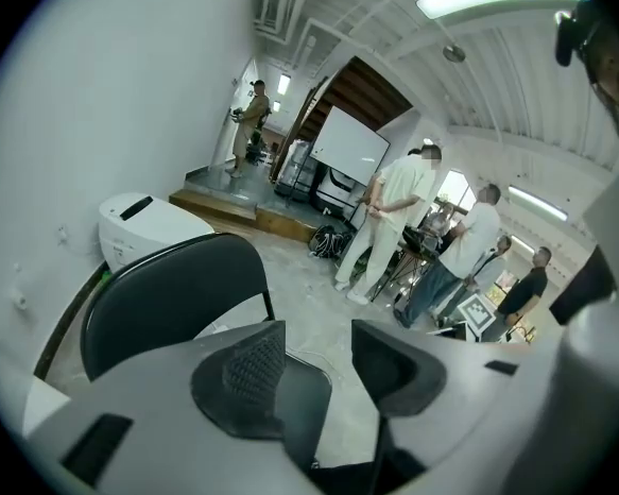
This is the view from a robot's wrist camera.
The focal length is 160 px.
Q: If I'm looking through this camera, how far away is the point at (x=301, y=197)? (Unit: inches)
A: 116.6 in
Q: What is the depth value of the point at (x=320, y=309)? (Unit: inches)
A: 53.2 in
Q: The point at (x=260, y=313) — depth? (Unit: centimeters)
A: 107.3 cm
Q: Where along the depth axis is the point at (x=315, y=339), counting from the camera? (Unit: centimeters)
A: 107.5 cm
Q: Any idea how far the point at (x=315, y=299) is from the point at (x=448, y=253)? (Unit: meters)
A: 1.421 m
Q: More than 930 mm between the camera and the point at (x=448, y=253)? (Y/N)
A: Y
